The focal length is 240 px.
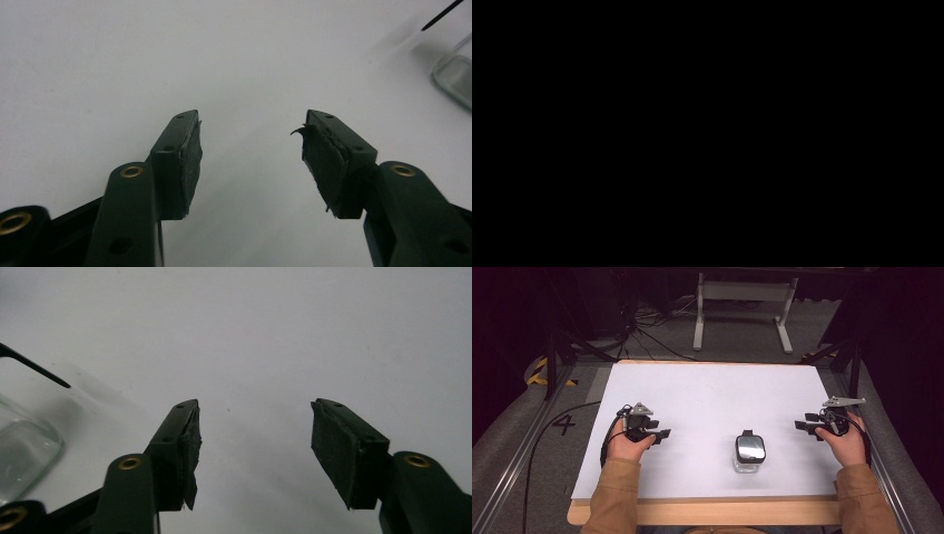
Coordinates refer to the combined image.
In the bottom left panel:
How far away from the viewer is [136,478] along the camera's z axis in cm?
6.2

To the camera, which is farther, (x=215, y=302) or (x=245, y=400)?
(x=215, y=302)

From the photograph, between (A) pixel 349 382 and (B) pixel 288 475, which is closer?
(B) pixel 288 475

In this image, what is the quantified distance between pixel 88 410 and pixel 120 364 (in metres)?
0.051

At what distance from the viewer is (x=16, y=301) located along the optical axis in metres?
0.304

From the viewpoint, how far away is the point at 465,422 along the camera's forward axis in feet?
0.552

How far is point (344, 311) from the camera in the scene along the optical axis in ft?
0.773

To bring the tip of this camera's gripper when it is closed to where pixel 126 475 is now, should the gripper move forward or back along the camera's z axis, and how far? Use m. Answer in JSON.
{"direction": "back", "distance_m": 0.049}

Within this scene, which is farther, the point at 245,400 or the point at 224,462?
the point at 245,400

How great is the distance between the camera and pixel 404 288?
0.799ft

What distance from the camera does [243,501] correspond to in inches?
6.13

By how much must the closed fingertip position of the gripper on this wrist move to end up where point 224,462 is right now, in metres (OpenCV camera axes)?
(-0.017, 0.037, 0.058)

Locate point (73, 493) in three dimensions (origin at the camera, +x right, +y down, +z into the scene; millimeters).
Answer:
(-115, 66, 169)

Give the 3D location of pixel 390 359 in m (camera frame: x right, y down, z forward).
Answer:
(0.129, -0.034, 0.201)

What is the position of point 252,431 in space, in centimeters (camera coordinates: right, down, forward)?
(1.2, 2.3, 18.0)

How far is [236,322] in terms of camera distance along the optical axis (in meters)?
0.242

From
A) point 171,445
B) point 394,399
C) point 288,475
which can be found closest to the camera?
point 171,445

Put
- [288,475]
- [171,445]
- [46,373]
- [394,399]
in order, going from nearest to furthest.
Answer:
[171,445]
[288,475]
[394,399]
[46,373]

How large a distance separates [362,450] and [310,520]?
9.7cm

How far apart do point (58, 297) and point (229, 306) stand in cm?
22.0

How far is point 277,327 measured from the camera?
232 millimetres

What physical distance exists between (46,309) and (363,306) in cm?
35.6

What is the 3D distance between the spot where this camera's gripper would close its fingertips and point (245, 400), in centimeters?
8.2

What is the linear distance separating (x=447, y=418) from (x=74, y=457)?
27.5 cm

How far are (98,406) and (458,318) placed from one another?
32.8cm

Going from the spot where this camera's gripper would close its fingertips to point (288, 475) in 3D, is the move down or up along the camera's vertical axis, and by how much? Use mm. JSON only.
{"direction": "down", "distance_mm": 44}

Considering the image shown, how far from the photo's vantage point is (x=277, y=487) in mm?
158
